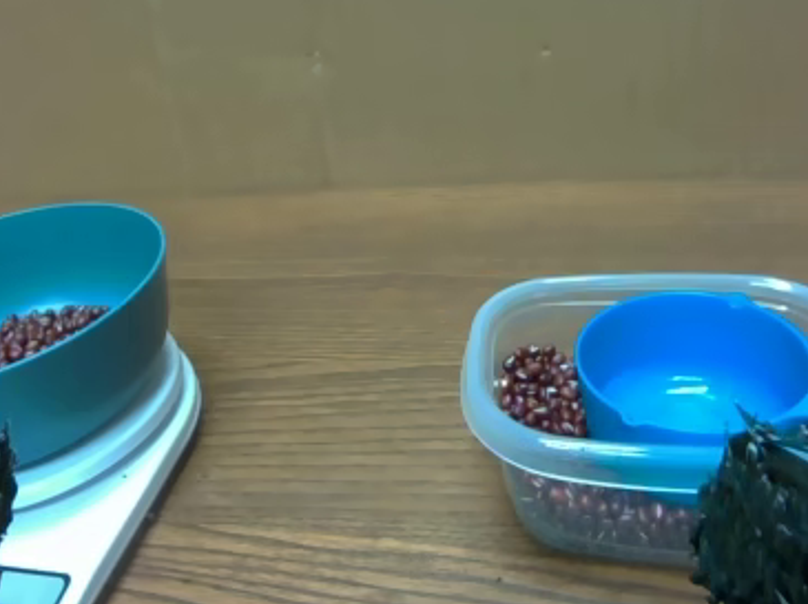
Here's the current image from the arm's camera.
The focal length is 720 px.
Please estimate how far the blue scoop at x=687, y=355 lies ahead of the gripper tips along its pointing axis. Report lengths in meters. Leave out the unit.
=> 0.192
The blue bowl at x=56, y=255 — how far ahead of the fingertips along the approach axis, in meters? Leave out the unit.
=> 0.296
teleop check: sideways distance from claw to the blue bowl at x=56, y=255, in meters? Leave out the unit. Use signs: + is right.
=> -0.185
